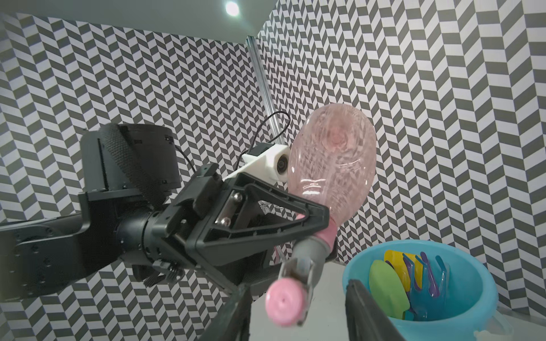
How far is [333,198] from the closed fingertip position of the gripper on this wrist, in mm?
64

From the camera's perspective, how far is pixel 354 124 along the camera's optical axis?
0.476 feet

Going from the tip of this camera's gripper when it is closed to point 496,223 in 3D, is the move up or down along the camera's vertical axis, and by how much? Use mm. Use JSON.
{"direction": "down", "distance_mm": 33}

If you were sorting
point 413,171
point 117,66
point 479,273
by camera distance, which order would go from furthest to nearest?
point 117,66
point 413,171
point 479,273

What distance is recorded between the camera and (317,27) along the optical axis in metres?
0.553

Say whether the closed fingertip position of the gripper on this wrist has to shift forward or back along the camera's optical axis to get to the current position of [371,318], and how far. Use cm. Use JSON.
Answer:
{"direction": "back", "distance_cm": 2.8}

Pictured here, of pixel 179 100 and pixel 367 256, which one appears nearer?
pixel 367 256

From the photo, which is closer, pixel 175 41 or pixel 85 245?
pixel 85 245

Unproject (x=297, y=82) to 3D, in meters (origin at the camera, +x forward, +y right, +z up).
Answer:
(0.672, 0.051, 0.310)

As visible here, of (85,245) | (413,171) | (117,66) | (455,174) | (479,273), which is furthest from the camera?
(117,66)

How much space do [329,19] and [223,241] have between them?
0.614 m

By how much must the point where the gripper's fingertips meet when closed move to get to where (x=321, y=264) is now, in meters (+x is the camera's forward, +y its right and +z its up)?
(0.011, 0.020, 0.005)

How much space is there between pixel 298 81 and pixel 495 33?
0.471 m

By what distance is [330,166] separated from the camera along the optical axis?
0.465 feet

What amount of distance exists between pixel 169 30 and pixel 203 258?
0.742 meters

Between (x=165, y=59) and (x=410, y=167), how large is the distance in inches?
30.42

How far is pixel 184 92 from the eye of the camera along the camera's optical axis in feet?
2.095

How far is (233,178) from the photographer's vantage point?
6.02 inches

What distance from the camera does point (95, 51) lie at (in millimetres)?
514

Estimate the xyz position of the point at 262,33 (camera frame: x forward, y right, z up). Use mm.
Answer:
(747, -82, 527)

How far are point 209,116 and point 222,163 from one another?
0.163 meters

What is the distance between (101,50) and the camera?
0.520m

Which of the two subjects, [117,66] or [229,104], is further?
[229,104]

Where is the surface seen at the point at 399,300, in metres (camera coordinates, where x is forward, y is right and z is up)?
(0.342, 0.208, -0.207)

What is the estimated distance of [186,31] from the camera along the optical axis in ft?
2.030

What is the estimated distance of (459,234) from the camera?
16.38 inches

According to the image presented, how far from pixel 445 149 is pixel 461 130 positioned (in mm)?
43
